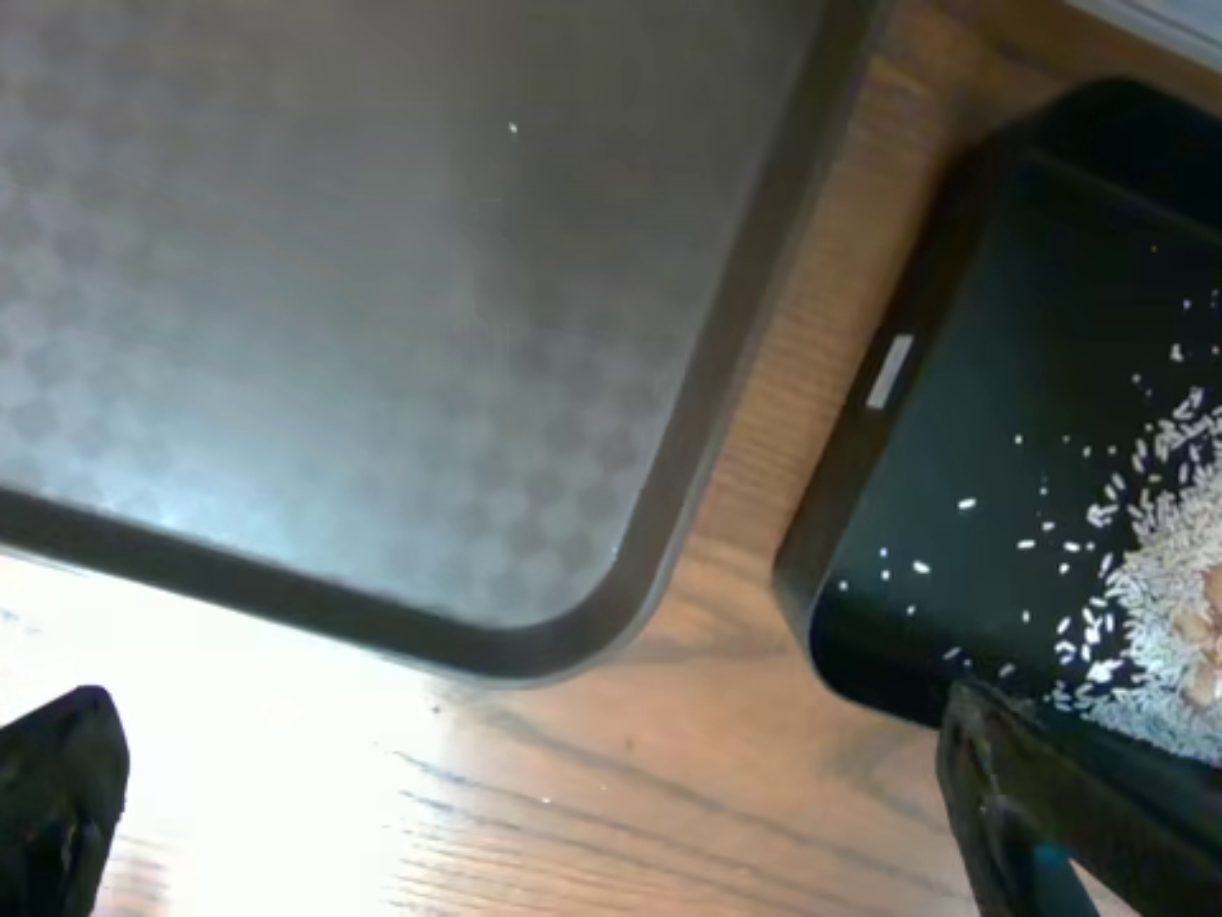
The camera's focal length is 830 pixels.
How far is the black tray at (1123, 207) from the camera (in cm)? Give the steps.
Physical size ≈ 19.5 cm
Opposite edges: (928, 723), (1210, 119)
Apparent size = √((1210 - 928)² + (723 - 119)²) = 667 px
Depth = focal length × physical size / apparent size = 830 × 19.5 / 667 = 24.3 cm
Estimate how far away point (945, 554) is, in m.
0.279
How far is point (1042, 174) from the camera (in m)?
0.258
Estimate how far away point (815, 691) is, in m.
0.285
